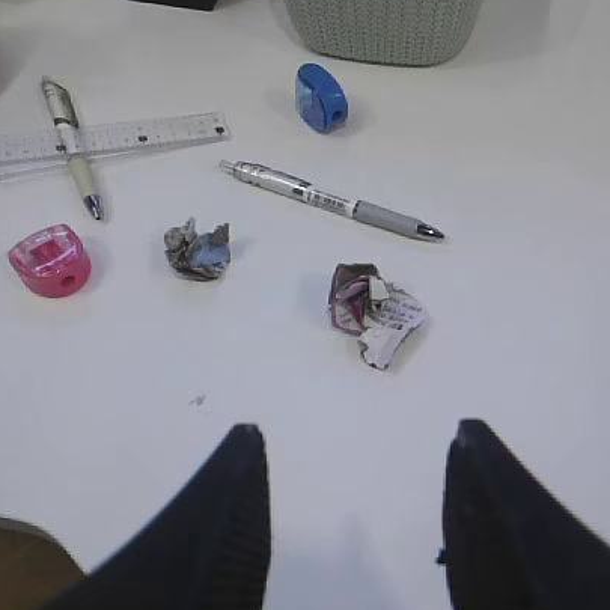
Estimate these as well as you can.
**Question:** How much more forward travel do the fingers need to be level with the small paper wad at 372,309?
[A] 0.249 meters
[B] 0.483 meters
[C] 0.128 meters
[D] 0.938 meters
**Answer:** [A] 0.249 meters

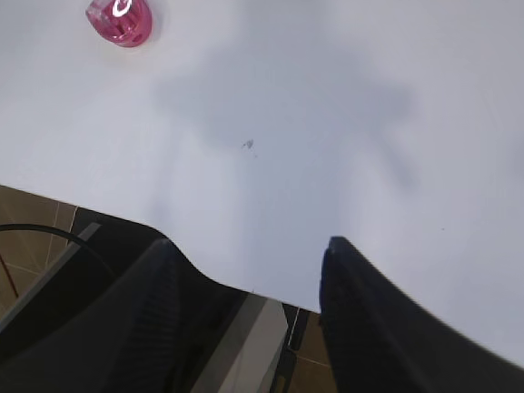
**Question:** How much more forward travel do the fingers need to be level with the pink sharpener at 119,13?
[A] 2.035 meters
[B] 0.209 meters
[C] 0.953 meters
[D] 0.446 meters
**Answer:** [B] 0.209 meters

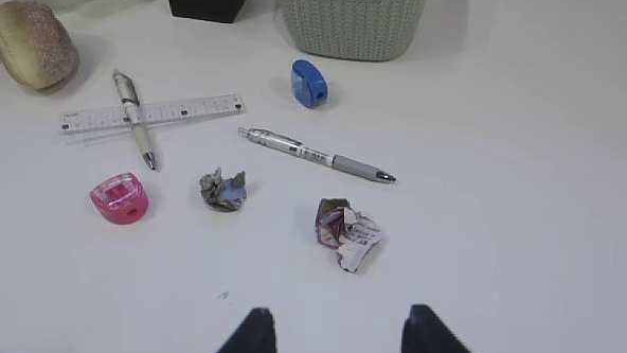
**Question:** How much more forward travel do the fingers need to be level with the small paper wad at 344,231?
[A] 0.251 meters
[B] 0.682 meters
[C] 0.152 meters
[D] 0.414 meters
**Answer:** [A] 0.251 meters

